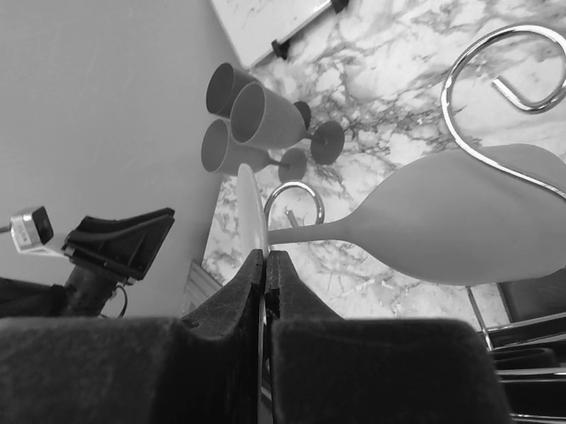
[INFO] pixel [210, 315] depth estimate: 8.1 centimeters
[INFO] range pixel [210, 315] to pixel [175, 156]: 75.3 centimeters
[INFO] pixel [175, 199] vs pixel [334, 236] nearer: pixel [334, 236]
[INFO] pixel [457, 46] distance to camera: 43.0 centimeters
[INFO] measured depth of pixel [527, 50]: 37.3 centimeters
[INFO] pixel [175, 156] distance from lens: 78.2 centimeters
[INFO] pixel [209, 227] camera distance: 88.7 centimeters
